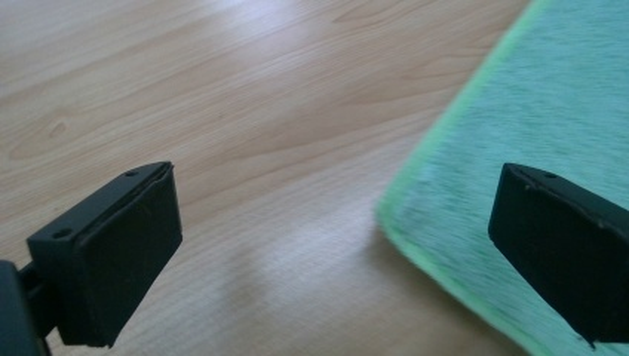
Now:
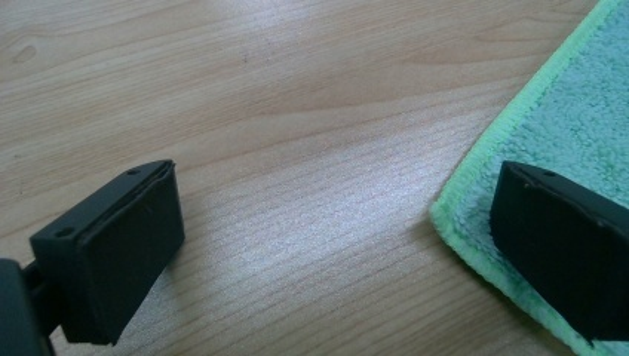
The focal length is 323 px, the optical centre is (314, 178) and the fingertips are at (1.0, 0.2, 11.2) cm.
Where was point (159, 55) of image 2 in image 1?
[155, 120]
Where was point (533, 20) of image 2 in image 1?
[452, 56]
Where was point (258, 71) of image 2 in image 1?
[231, 124]
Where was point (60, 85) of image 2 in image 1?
[83, 151]
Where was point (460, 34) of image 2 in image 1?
[390, 76]
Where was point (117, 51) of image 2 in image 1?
[124, 119]
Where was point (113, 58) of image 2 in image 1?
[121, 126]
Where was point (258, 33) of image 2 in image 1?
[231, 93]
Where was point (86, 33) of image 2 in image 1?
[101, 108]
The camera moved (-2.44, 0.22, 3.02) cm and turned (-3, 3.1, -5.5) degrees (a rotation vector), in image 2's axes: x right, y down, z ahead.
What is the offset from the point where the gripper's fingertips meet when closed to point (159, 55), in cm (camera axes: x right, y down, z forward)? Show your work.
Same point in image 1: (155, 120)
Lens distortion: small
Without the rotation = (155, 120) rotated by (3, -3.1, 5.5) degrees = (138, 84)
Disparity in y = 84 - 55 = 29 px
Pixels from centre = 84 - 178 = -94 px
Depth = (focal length * move down - pixels from centre * move ahead) / disparity = (323 * 0.22 - (-94) * 3.02) / 29 = (71.06 - (-283.88)) / 29 = 354.94 / 29 = 12.2 cm
Right of the camera = (x - centre x) * depth / focal length = (159 - 314) * 12.2 / 323 = -5.9 cm
Down from the camera = (y - centre y) * depth / focal length = (55 - 178) * 12.2 / 323 = -4.6 cm
Offset = (right, down, depth) - fingertips = (-5.9, -4.6, 12.2) - (1.0, 0.2, 11.2) = (-6.9, -4.8, 1.0) cm
Is that point where the fingertips would close? no
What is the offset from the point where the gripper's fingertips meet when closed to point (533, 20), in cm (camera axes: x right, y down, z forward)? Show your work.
Same point in image 1: (452, 56)
Lens distortion: small
Without the rotation = (452, 56) rotated by (3, -3.1, 5.5) degrees = (446, 52)
Disparity in x = 446 - 533 = -87 px
Pixels from centre = 446 - 314 = 132 px
Depth = (focal length * move right - pixels from centre * move ahead) / disparity = (323 * (-2.44) - 132 * 3.02) / (-87) = (-788.12 - 398.64) / (-87) = -1186.76 / (-87) = 13.6 cm
Right of the camera = (x - centre x) * depth / focal length = (533 - 314) * 13.6 / 323 = 9.2 cm
Down from the camera = (y - centre y) * depth / focal length = (20 - 178) * 13.6 / 323 = -6.7 cm
Offset = (right, down, depth) - fingertips = (9.2, -6.7, 13.6) - (1.0, 0.2, 11.2) = (8.2, -6.9, 2.4) cm
Is that point where the fingertips would close? no
